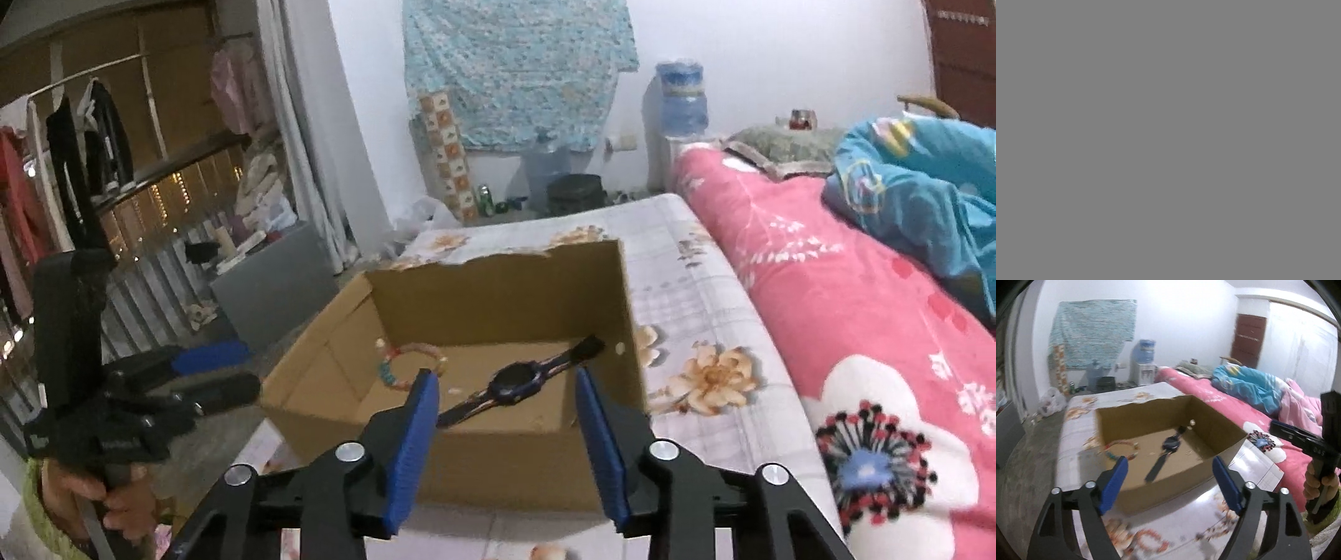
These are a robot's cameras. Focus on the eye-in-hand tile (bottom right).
- Relative to the camera, is the dark watch seen at (1168, 445) farther off than the floral tabletop seen at (1190, 527)?
- yes
- What's the z-distance of the surface at (1256, 397) from the camera (metres)?
- 0.635 metres
- camera to the surface at (1206, 340) distance pls
Use metres.
- 2.193 metres
- From this vantage point, how far off is the surface at (1060, 452) (metres)?
- 0.280 metres
- hey which is further back, the surface at (1255, 476) or the surface at (1254, 336)
- the surface at (1254, 336)
- Work out how far the surface at (1231, 320) is from the camera's viewpoint. Use metres.
- 2.081 metres
- Would you say the surface at (1205, 322) lies more than 4 metres from where the camera is?
- no
